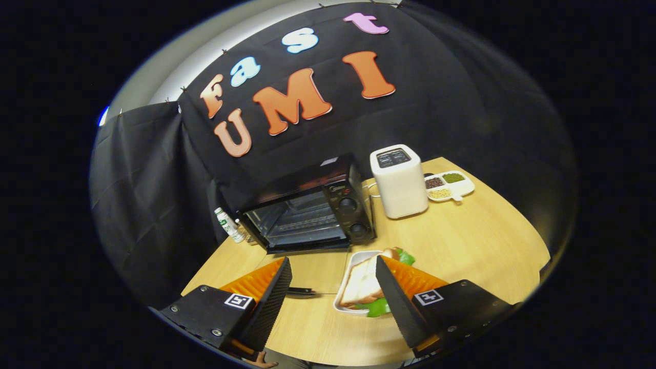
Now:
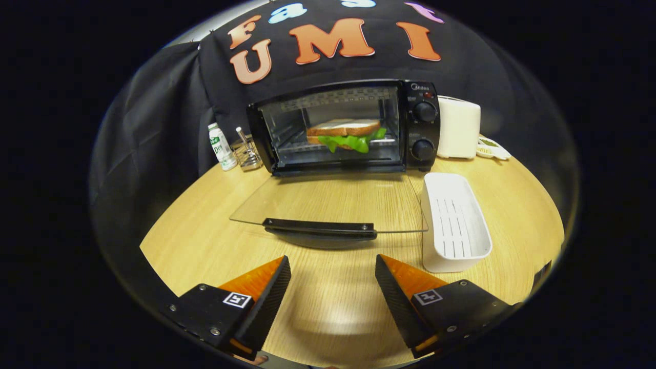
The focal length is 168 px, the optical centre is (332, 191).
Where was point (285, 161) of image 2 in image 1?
[274, 243]
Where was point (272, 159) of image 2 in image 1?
[264, 243]
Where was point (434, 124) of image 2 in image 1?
[359, 211]
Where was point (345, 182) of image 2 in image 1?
[313, 256]
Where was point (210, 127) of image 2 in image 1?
[216, 212]
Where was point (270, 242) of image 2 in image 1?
hidden
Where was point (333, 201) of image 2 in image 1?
[304, 272]
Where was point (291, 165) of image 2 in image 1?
[278, 245]
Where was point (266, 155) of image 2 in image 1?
[259, 240]
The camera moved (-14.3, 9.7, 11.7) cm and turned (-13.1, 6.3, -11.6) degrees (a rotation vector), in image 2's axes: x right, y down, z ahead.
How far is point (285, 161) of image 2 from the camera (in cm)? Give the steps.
Same point in image 1: (274, 243)
Lens distortion: too large to triangulate
Estimated depth: about 33.1 cm
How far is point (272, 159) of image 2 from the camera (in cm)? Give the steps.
Same point in image 1: (264, 243)
Lens distortion: too large to triangulate
Estimated depth: about 31.2 cm
